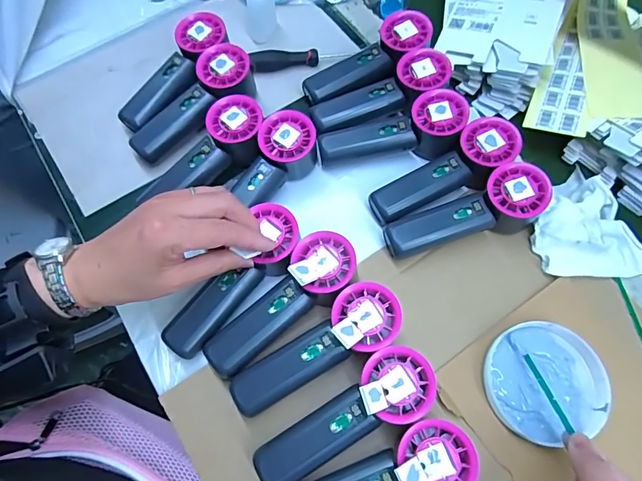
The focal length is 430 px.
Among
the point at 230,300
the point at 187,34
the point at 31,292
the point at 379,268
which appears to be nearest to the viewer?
the point at 31,292

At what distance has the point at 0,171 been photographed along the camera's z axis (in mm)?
741

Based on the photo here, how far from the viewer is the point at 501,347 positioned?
0.38 meters

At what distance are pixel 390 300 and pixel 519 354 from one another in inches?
5.13

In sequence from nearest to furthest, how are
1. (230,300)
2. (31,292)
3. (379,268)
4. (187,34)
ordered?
1. (31,292)
2. (230,300)
3. (379,268)
4. (187,34)

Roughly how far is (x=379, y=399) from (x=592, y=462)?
0.490 feet

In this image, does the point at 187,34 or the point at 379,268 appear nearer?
the point at 379,268

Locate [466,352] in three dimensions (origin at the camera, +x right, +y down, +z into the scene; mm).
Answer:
(134, 103, 396)

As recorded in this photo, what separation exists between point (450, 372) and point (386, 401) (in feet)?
0.29

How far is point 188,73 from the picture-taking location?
0.47 meters

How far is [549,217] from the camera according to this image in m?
0.42

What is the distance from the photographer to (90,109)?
0.50 m

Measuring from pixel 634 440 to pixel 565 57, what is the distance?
1.374 feet

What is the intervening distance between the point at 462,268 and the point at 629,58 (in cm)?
31.7

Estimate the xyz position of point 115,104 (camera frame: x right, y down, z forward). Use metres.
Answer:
(-0.240, -0.159, 0.500)

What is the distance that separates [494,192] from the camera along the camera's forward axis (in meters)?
0.41

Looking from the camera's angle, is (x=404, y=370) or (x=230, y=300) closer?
(x=404, y=370)

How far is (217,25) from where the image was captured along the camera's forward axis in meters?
0.48

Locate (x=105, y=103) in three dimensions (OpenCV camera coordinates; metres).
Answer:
(-0.252, -0.160, 0.502)

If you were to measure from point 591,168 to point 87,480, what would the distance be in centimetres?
57.9

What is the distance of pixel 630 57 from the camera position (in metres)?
0.48

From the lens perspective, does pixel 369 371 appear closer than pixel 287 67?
Yes

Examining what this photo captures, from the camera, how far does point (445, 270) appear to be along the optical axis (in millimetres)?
428
